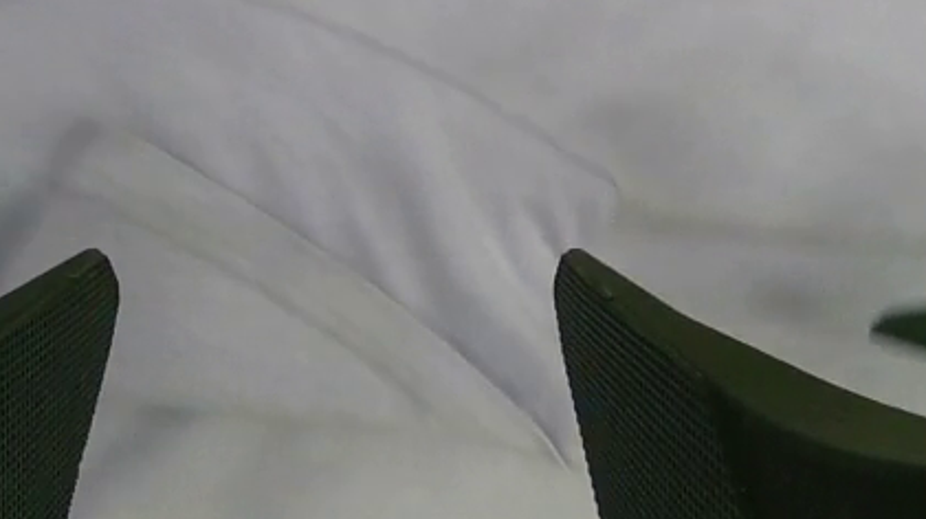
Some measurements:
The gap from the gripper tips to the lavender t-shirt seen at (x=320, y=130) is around 105 mm.
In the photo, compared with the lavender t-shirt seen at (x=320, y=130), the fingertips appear lower.
